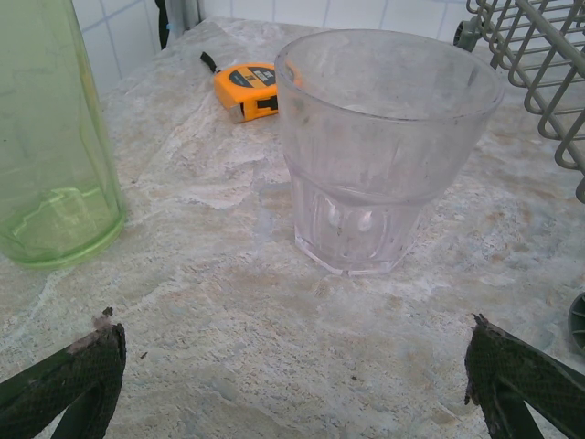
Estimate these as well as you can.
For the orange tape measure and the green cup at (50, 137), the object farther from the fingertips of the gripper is the orange tape measure.
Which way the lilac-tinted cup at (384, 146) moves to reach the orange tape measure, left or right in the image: left.
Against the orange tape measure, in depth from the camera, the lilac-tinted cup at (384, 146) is closer.
